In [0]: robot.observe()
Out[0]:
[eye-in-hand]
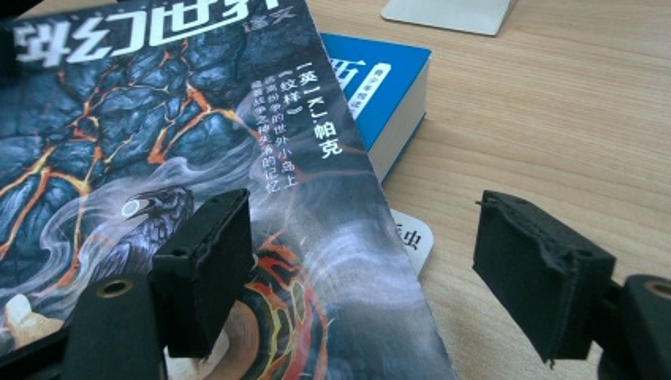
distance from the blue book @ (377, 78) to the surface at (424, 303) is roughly 0.099 m
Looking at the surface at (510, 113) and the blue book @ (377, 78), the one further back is the surface at (510, 113).
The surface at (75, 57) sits 0.188 m from the camera.
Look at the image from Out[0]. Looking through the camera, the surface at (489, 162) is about 0.168 m away.
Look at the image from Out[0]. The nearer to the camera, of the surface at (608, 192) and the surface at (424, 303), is the surface at (424, 303).
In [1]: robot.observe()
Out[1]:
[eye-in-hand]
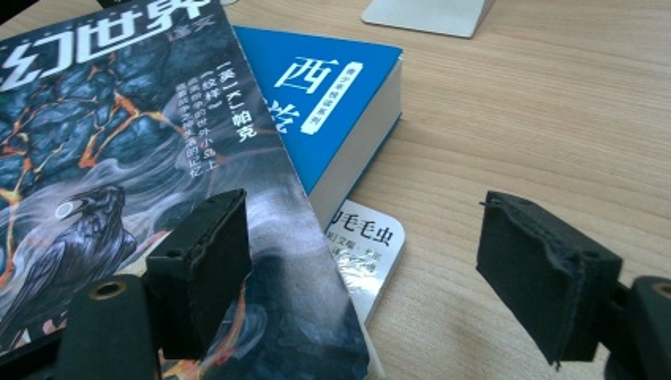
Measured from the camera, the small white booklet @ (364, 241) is 0.146 m away.
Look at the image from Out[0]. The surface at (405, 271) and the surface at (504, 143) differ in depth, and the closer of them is the surface at (405, 271).
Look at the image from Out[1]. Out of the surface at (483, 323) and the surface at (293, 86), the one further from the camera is the surface at (293, 86).
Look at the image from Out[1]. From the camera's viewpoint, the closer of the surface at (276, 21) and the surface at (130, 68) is the surface at (130, 68).
